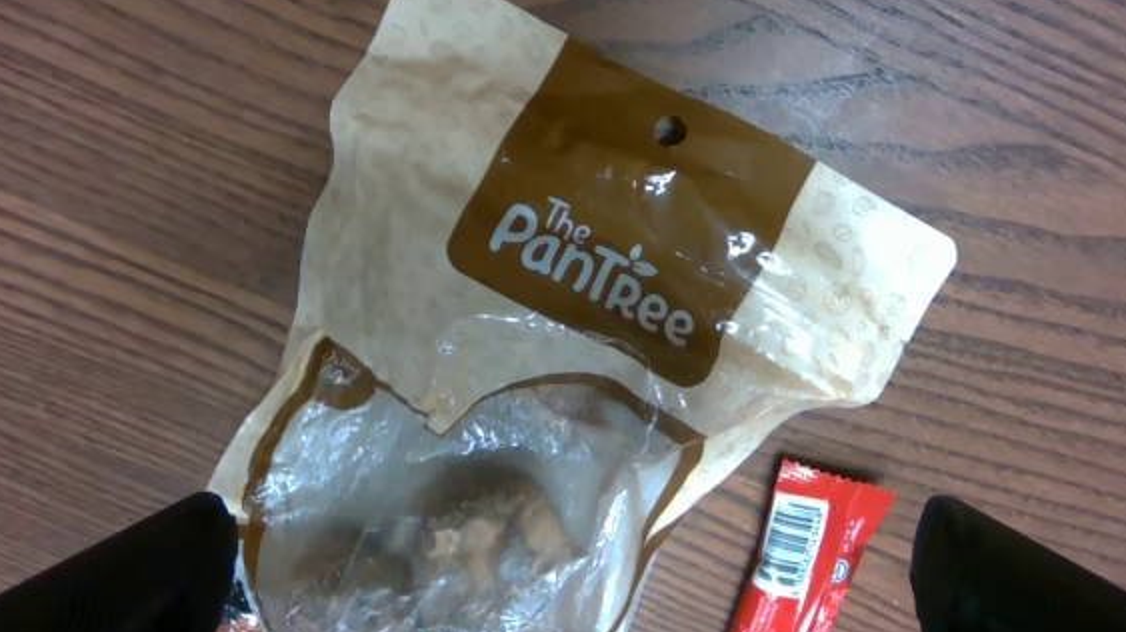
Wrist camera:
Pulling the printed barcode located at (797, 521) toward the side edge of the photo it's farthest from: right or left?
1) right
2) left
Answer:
2)
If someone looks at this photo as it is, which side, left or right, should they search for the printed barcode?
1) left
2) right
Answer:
2)
